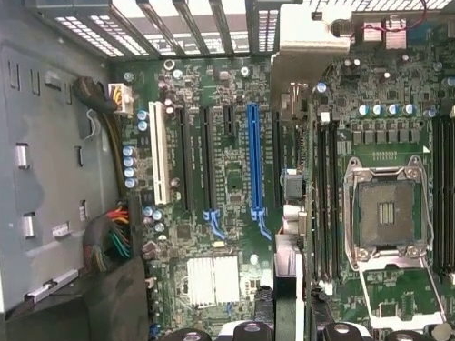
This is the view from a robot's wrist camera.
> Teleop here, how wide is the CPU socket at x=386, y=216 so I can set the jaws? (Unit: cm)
7.7 cm
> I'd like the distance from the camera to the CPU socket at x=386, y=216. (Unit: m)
0.323 m
